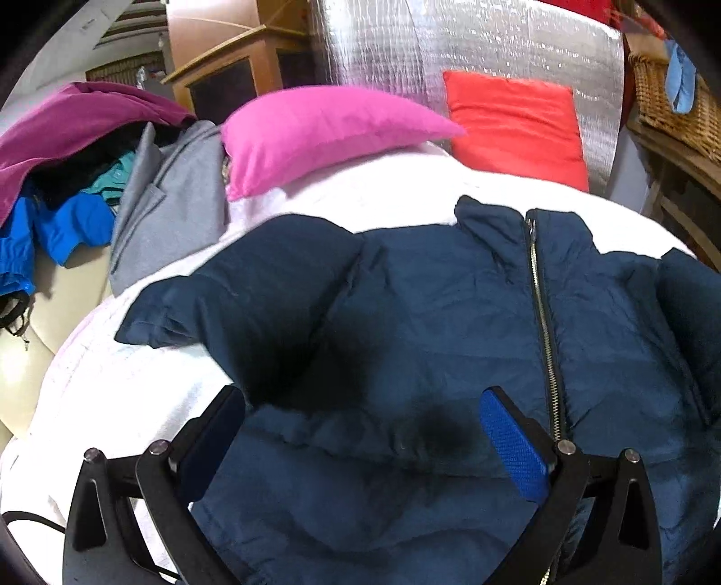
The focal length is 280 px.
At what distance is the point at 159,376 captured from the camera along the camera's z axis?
0.229 metres

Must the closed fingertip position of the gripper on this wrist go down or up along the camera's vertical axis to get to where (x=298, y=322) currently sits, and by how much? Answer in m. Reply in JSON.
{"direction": "up", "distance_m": 0.025}

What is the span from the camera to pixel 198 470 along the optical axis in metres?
0.064

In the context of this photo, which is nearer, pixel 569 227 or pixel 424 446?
pixel 424 446

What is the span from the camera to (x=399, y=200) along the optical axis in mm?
439

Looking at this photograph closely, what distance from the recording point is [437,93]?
64.1 centimetres

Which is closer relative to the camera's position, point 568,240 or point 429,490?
point 429,490

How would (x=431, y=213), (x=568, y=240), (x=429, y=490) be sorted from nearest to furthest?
(x=429, y=490) → (x=568, y=240) → (x=431, y=213)

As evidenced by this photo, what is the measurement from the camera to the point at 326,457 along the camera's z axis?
15.4 centimetres

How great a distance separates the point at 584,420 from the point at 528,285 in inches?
5.57

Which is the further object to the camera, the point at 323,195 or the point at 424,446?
the point at 323,195

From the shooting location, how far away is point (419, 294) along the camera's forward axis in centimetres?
24.9

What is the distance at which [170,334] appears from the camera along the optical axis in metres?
0.199

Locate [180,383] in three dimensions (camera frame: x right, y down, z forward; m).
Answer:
(-0.172, 0.071, 0.222)

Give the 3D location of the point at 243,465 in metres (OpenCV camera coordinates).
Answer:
(-0.079, 0.106, 0.154)

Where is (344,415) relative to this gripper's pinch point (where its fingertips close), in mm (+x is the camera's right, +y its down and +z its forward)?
(-10, 36, 46)

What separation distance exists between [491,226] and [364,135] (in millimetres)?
248

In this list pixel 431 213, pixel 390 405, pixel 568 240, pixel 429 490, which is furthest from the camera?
pixel 431 213

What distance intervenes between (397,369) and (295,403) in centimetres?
7.7

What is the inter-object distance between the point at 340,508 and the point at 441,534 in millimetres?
60

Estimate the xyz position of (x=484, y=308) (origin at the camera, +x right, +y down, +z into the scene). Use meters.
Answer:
(0.110, 0.000, 0.228)

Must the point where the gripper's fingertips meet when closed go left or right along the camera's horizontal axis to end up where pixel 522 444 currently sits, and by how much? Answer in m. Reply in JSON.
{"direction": "right", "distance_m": 0.051}

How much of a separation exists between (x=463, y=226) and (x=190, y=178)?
1.667 ft

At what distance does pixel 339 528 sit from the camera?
0.121 m

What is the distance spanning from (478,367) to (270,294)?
157mm

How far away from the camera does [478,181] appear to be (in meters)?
0.479

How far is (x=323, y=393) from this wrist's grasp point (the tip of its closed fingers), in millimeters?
71
